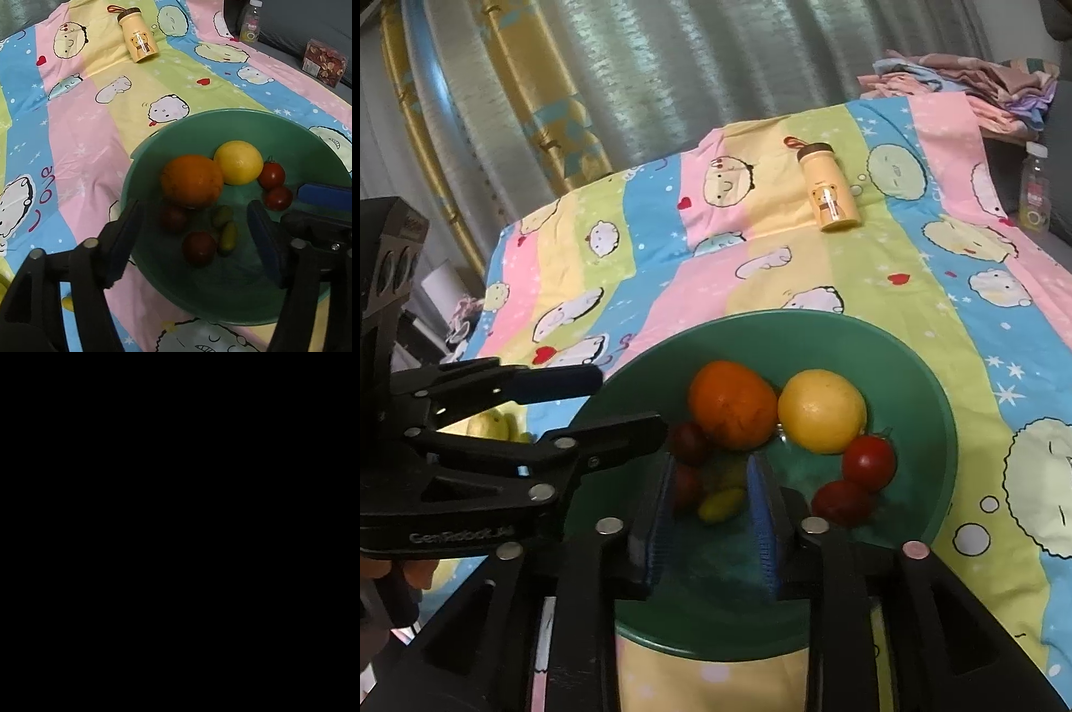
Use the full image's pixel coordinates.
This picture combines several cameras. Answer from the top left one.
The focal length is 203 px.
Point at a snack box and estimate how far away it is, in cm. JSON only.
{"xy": [324, 63], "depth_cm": 43.2}
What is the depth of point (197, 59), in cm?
46.4
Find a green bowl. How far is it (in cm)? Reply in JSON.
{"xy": [229, 114], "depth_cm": 21.9}
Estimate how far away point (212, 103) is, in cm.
34.0
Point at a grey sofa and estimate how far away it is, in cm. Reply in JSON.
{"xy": [344, 13], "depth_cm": 38.8}
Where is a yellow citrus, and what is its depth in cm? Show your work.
Position in the image: (237, 162)
Edge pixels: (229, 141), (249, 182)
Apparent span = sqrt((249 - 229)**2 + (182 - 141)**2) = 46 px
Actual span ~ 5.2 cm
Depth = focal length * actual span / apparent span = 203 * 5.2 / 46 = 22.9 cm
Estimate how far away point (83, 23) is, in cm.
37.0
